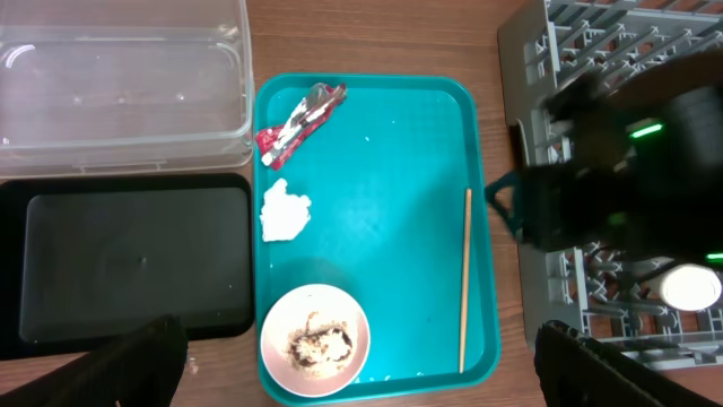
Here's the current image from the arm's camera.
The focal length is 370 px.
1. How much more must the gripper move forward for its fingers to be level with the pale pink round plate at x=320, y=299? A rough figure will do.
27 cm
2. Looking at the image, is the pale pink round plate at x=320, y=299 situated on the gripper's left or right?
left
3. The black tray at x=127, y=252 is on the left or the right of the end effector?
left
4. From the jaws, how far left or right is the teal tray at x=385, y=167? A rough figure will do.
3 cm right
